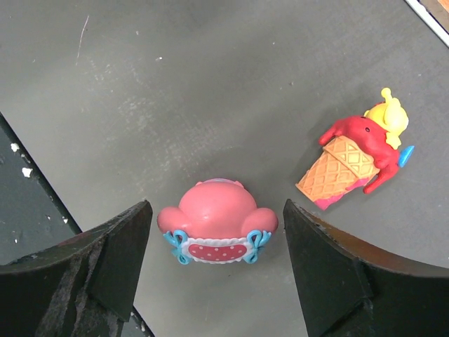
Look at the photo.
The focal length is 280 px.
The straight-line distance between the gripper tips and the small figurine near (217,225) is 2.9 centimeters.
